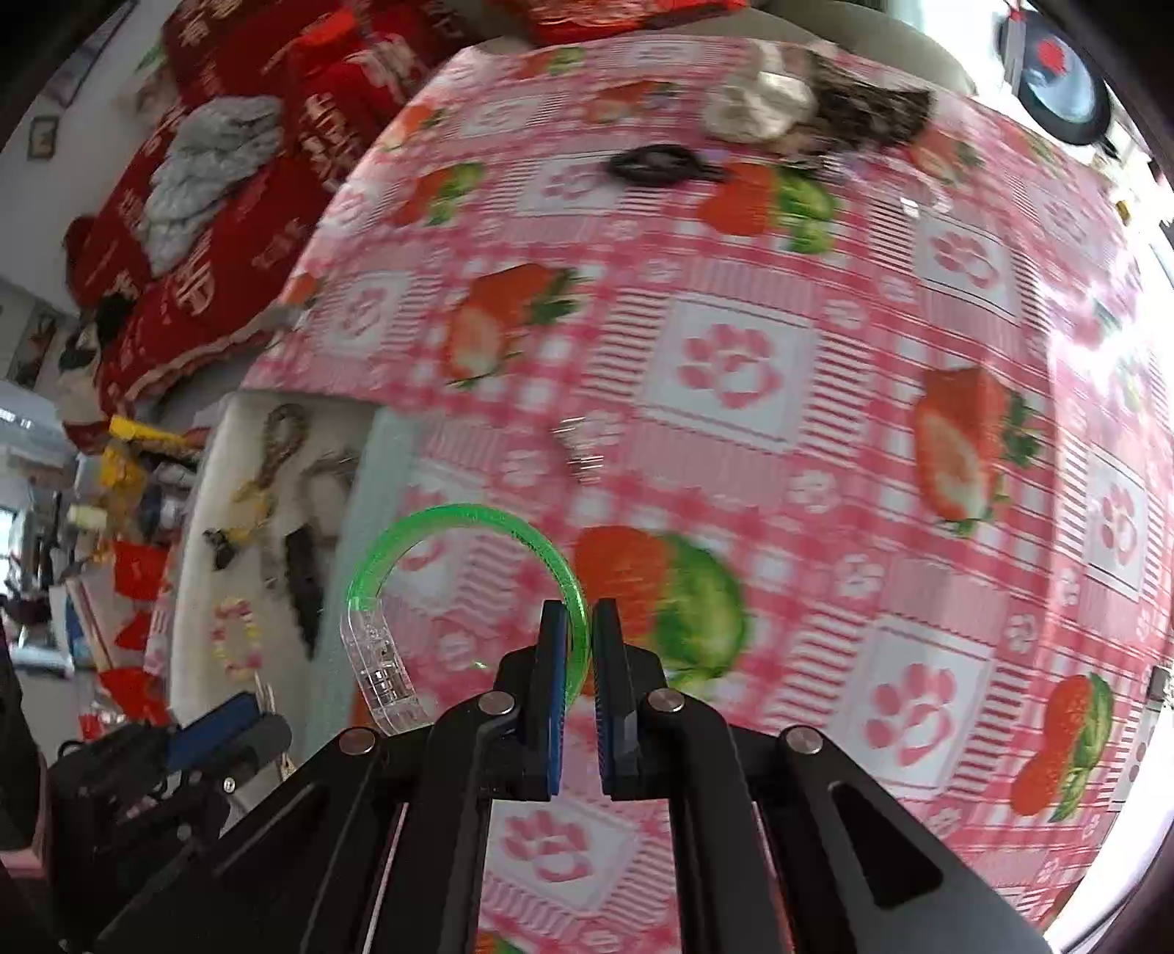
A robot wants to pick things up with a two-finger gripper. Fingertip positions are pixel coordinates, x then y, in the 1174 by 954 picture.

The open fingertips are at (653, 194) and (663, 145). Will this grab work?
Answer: Yes

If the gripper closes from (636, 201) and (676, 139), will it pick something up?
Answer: Yes

